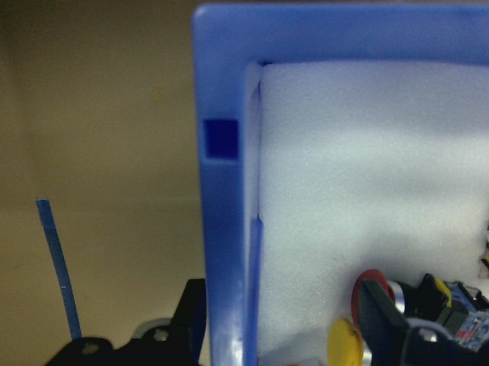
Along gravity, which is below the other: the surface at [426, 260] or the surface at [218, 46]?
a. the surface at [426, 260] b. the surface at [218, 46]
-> a
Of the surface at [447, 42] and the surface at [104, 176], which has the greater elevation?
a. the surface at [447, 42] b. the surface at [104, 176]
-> a
